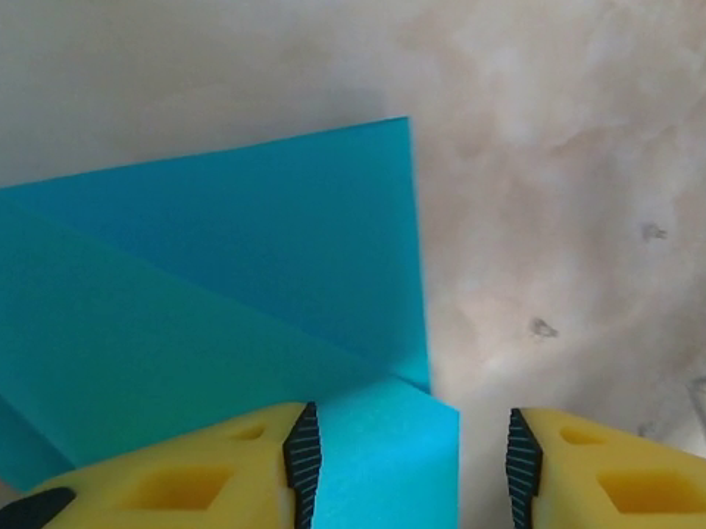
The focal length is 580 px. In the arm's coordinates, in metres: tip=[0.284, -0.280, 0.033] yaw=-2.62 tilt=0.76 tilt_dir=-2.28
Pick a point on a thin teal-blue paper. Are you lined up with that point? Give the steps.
Thin teal-blue paper: at (113, 356)
Spot straight below the gripper: (362, 399)
Gap right in the picture ≈ -0.039 m
Gap up in the picture ≈ 0.020 m
Picture right, in the arm's axes = (cos(yaw), sin(yaw)) = (cos(-2.62), sin(-2.62)) = (-0.867, -0.498)
Picture up, in the arm's axes = (-sin(yaw), cos(yaw)) = (0.498, -0.867)
Move = gap right × picture right + gap up × picture up = -0.039 × (-0.867, -0.498) + 0.020 × (0.498, -0.867) = (0.044, 0.002) m
Target = tip + move = (0.284, -0.280) + (0.044, 0.002) = (0.328, -0.278) m
Distance to move = √(0.044² + 0.002²) = 0.044 m
Lined up (within 0.02 m)? 0.044 ≥ 0.02, so no
